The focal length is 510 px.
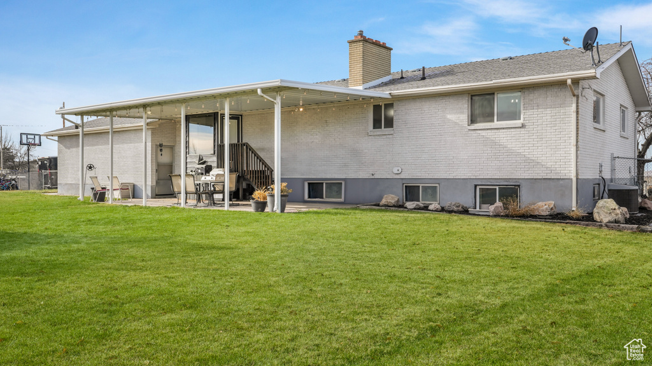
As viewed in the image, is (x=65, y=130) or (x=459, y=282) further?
(x=65, y=130)

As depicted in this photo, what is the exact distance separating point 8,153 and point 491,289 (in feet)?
210

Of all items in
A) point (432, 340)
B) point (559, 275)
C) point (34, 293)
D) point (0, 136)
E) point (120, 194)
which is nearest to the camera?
point (432, 340)

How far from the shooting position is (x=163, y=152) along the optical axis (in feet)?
63.8

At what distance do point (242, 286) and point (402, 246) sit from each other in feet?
10.3

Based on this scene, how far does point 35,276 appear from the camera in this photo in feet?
17.9

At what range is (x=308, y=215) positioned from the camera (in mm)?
11250

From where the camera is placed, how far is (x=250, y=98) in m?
14.0

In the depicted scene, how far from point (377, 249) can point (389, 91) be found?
24.7ft

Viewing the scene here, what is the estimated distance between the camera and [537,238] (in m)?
8.41

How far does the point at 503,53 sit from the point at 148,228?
39.0 feet

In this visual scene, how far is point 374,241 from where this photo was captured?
26.5 ft

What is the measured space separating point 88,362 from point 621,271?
18.5ft

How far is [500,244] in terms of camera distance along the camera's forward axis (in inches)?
307

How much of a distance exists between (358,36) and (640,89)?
9.28m

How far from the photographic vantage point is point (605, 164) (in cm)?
1387

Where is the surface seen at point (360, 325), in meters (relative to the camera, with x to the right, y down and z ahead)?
(0.26, 1.08, 3.86)

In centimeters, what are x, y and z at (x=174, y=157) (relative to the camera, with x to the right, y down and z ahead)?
(-585, -100, 1977)

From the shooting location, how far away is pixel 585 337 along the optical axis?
3.68 m

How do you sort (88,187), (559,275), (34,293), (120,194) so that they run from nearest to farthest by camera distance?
(34,293)
(559,275)
(120,194)
(88,187)

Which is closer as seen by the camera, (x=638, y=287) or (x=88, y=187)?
(x=638, y=287)

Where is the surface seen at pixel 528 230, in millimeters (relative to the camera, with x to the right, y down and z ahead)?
(3673, 873, 9289)
